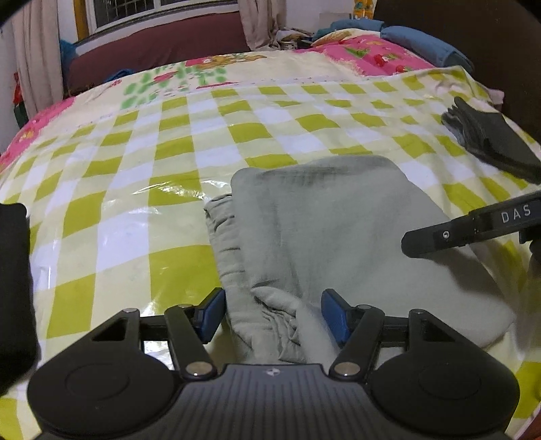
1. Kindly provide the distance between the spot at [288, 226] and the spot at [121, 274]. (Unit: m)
About 0.135 metres
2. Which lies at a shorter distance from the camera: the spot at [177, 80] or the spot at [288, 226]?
The spot at [288, 226]
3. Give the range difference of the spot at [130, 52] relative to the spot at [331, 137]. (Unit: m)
About 1.019 metres
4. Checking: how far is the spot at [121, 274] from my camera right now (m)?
About 0.172 metres
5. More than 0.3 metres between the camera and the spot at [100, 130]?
Yes
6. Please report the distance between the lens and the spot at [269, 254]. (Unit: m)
About 0.149 metres
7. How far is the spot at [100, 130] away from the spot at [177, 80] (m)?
About 0.344 metres
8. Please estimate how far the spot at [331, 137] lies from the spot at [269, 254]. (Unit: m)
About 0.249 metres
